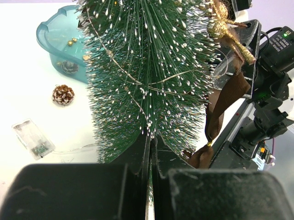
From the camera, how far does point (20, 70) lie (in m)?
0.409

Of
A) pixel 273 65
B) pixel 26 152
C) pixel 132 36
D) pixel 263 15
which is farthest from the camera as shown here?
pixel 263 15

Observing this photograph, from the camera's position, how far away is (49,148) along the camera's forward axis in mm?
332

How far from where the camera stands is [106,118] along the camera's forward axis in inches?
5.55

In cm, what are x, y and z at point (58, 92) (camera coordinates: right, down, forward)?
(-19.1, -3.9, 37.7)

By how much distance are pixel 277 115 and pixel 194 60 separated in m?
0.452

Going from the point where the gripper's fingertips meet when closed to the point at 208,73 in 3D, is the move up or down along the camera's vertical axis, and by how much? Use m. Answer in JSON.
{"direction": "up", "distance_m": 0.045}

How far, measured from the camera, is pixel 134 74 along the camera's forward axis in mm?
121

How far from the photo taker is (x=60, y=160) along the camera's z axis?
328mm

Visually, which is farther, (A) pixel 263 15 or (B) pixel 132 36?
(A) pixel 263 15

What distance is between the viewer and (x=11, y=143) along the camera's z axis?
0.313 meters

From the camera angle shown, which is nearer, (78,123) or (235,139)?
(78,123)

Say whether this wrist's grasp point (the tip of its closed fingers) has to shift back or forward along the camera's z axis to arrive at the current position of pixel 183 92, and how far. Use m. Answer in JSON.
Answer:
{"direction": "back", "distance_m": 0.021}

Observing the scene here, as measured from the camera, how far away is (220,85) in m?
0.198

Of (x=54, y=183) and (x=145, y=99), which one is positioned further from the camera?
(x=145, y=99)

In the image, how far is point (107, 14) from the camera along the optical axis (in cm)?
10.2

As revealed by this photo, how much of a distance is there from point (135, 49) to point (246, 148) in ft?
1.776

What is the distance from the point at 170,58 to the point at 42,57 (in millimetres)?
456

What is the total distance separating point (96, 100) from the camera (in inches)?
5.30

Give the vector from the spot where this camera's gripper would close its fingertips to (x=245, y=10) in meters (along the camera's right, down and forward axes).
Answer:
(0.139, -0.165, 0.109)

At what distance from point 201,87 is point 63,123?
33.0 cm

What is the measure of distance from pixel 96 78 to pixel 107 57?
1.8cm

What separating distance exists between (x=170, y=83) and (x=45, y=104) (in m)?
0.352

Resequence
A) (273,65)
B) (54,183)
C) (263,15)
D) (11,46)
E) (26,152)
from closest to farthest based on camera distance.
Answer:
(54,183) < (273,65) < (26,152) < (11,46) < (263,15)

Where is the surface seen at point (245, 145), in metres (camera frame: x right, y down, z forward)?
(0.292, 0.107, 0.543)

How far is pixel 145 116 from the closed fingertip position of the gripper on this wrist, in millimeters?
21

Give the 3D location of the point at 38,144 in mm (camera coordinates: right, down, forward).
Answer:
(-203, 62, 327)
